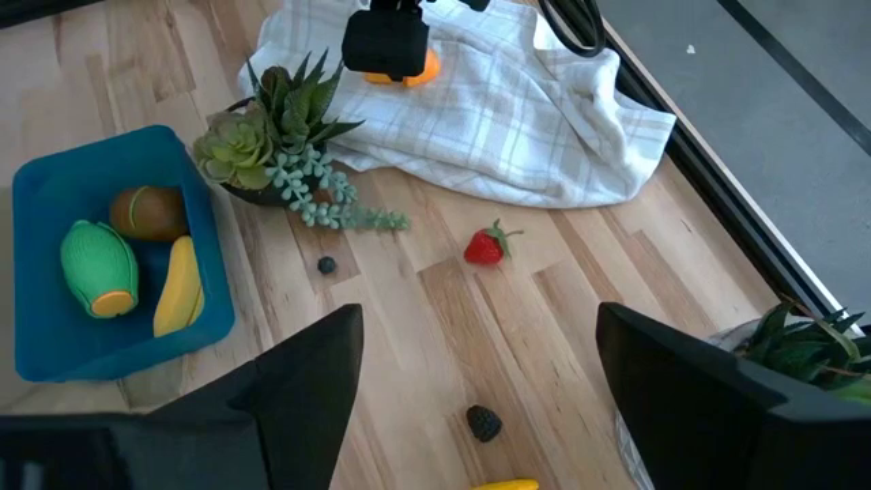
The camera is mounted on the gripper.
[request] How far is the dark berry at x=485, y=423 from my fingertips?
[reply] From the fingertips, the distance to the dark berry at x=485, y=423 comes to 24.9 centimetres.
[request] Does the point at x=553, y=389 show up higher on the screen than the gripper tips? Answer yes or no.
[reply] No.
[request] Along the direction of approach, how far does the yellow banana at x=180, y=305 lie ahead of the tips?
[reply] In the gripper's forward direction, the gap from the tips to the yellow banana at x=180, y=305 measures 21.1 centimetres.
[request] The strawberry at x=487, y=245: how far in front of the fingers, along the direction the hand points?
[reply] In the gripper's forward direction, the gap from the tips to the strawberry at x=487, y=245 measures 25.5 centimetres.
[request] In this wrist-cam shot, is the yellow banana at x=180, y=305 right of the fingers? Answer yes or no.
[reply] No
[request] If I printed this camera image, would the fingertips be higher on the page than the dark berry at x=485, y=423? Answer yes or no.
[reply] Yes.
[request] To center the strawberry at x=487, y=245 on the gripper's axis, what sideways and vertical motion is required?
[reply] Aligning the claw with the strawberry at x=487, y=245 in the tool frame takes 2.5 centimetres right and 7.4 centimetres down.
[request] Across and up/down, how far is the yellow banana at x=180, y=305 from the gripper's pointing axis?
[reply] The sideways and vertical offset from the gripper's axis to the yellow banana at x=180, y=305 is 22.0 centimetres left and 10.8 centimetres down.
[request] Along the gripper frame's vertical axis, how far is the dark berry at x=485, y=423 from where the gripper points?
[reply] For the arm to point straight at the dark berry at x=485, y=423, its up/down shift in the gripper's frame is 18.4 centimetres down.
